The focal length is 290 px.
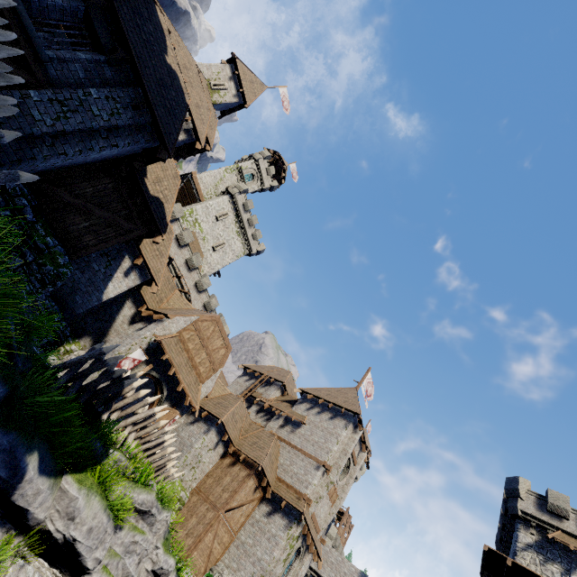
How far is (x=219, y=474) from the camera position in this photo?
2095cm

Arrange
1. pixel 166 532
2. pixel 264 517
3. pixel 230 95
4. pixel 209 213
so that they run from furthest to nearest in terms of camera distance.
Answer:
pixel 209 213
pixel 230 95
pixel 264 517
pixel 166 532

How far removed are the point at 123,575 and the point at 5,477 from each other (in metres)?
6.55

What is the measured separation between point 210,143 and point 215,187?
25.1m

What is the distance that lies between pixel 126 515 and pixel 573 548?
104 ft

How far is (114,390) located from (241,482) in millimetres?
14798

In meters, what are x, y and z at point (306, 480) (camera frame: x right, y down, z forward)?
(1.36, 14.86, 22.27)

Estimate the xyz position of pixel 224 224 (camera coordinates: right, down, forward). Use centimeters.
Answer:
(-974, -987, 4419)

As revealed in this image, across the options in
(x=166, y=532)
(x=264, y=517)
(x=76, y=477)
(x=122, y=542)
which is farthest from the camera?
(x=264, y=517)

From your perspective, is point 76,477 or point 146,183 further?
point 146,183

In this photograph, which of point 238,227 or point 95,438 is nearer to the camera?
point 95,438

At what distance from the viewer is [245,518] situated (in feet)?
67.4

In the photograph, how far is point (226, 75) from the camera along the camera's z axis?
84.0ft

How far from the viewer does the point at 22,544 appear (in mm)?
6750

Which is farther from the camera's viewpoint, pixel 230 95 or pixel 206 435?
pixel 230 95

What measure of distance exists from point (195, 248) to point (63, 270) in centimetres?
3019

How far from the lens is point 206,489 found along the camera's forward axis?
20.2 metres

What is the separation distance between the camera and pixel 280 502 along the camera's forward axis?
69.9 ft

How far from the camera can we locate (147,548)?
9484 mm

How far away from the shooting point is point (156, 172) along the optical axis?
13.5 meters

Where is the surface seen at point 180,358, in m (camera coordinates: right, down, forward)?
(-6.75, 4.37, 18.06)

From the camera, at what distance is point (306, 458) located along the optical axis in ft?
78.3

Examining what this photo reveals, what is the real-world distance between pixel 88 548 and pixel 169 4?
373 feet
